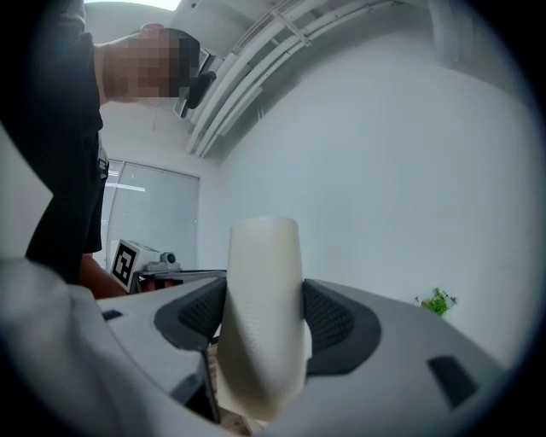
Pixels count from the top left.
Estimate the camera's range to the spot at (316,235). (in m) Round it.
0.72
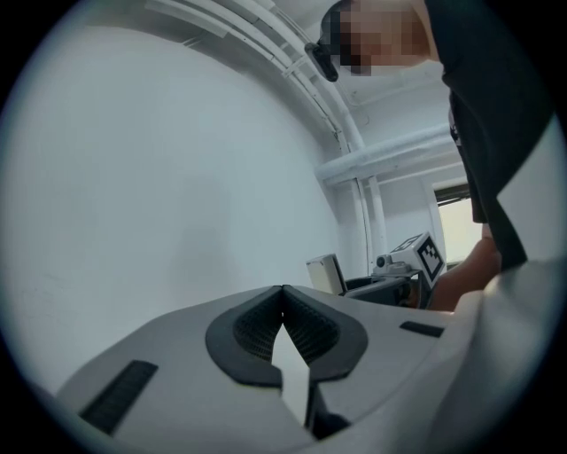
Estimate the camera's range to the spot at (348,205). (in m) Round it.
1.61
